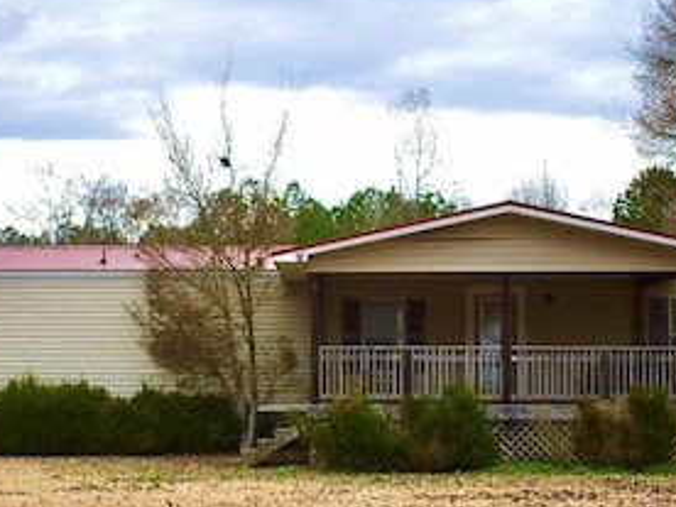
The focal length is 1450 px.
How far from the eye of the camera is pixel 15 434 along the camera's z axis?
22673 millimetres

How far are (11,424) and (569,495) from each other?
1050 centimetres

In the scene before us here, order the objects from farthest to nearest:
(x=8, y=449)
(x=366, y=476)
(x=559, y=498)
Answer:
(x=8, y=449) → (x=366, y=476) → (x=559, y=498)

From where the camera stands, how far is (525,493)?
618 inches

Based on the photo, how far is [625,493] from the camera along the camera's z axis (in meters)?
15.8

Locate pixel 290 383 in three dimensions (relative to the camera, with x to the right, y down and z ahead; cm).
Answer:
(-77, 210, 2338)

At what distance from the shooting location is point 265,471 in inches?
758

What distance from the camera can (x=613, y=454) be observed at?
64.7 ft

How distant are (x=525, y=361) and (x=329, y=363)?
2.89 m

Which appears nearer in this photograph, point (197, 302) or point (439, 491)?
point (439, 491)

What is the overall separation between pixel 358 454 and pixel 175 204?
24.5 feet

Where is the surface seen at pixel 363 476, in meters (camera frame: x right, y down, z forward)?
(0.33, 2.84, 18.33)

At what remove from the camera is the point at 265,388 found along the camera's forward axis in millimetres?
23189

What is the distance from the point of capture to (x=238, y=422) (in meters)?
23.1

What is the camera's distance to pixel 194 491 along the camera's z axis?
1597 centimetres

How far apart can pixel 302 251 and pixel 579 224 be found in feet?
13.2

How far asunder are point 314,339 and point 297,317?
10.00ft

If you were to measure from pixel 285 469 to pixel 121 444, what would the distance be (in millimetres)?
4210

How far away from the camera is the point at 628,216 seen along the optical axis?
46.4m

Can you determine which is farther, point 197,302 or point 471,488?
point 197,302

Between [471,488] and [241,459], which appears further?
[241,459]

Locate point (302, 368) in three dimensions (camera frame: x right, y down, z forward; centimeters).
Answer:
(-58, 188, 2361)

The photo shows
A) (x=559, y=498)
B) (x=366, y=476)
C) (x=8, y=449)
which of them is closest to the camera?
(x=559, y=498)
